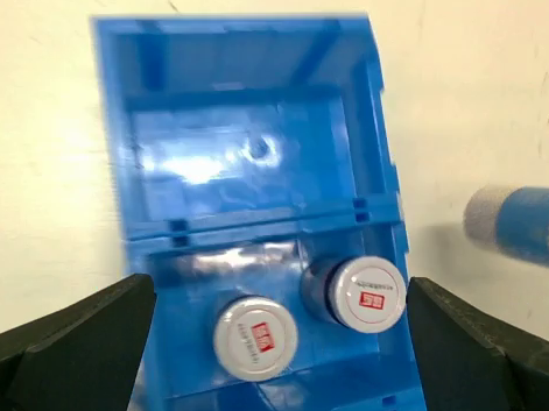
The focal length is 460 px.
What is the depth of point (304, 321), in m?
0.443
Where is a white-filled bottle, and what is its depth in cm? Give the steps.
Position in the image: (358, 293)
Opposite edges: (353, 259), (353, 328)
Size in the image = 328 - 259 = 69 px
Physical size ≈ 5.4 cm
Depth = focal length * physical size / size in the image = 460 * 5.4 / 69 = 36.0 cm
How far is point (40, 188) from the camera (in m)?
0.389
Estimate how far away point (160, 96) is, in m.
0.414
